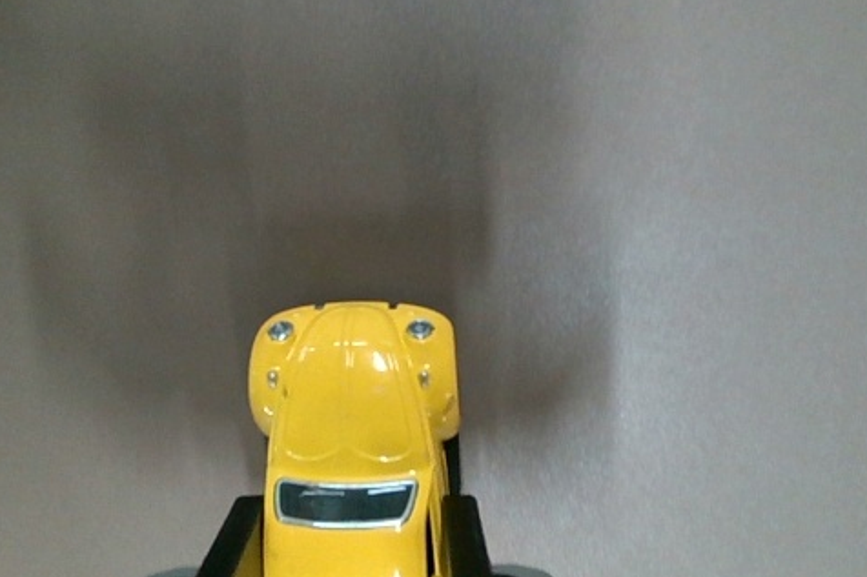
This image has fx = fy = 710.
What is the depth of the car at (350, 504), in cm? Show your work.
Real span ~ 3.6 cm
Endpoints: (265, 504), (441, 504)
Span in the image = 441 - 265 = 176 px
Distance from the camera = focal length * real span / span in the image = 710 * 3.6 / 176 = 14.5 cm
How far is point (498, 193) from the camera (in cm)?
16.3
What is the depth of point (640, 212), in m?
0.16
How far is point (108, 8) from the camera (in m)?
0.17
